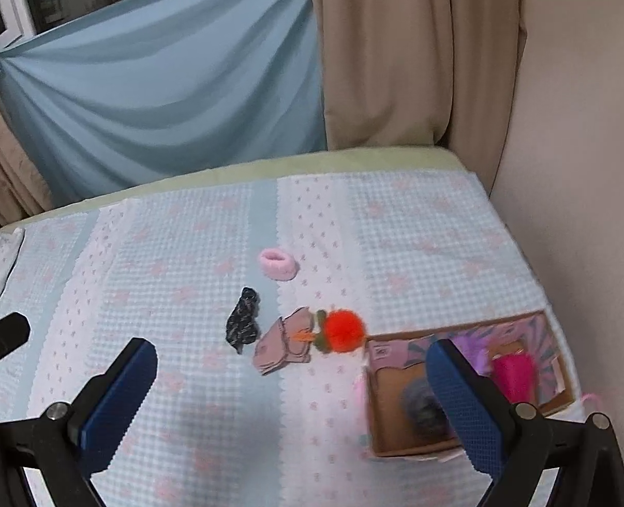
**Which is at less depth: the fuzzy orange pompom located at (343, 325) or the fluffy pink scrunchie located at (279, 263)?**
fuzzy orange pompom

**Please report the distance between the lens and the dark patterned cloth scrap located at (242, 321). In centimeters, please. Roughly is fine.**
56

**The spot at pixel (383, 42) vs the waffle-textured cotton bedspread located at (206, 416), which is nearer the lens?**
waffle-textured cotton bedspread located at (206, 416)

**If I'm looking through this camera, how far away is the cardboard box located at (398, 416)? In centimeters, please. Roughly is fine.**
43

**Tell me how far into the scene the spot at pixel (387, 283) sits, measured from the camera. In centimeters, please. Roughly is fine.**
61

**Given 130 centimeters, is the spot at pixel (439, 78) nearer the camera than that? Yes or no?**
Yes.

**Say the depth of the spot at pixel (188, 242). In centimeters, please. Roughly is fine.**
72

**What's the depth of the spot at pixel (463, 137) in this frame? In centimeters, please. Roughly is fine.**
87

